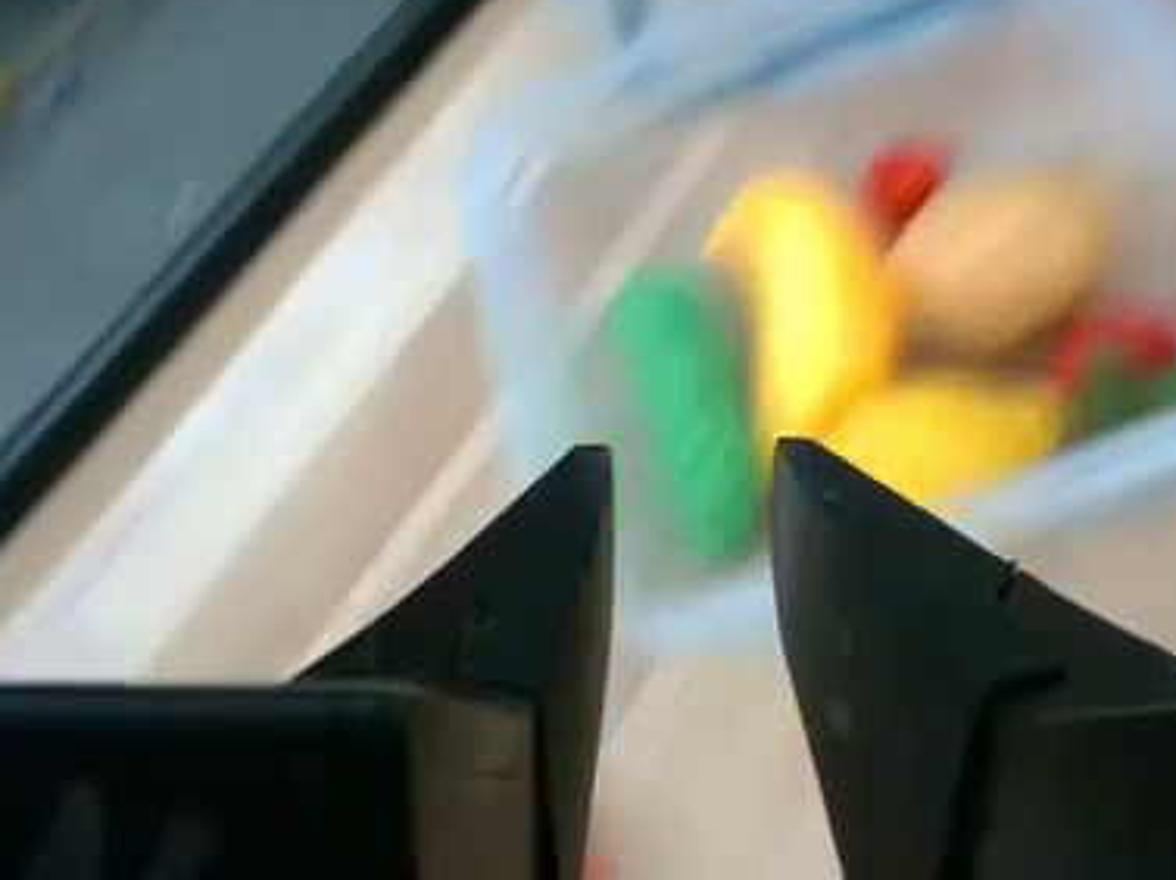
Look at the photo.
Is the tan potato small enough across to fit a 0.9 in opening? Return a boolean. false
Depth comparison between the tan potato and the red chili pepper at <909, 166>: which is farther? the red chili pepper
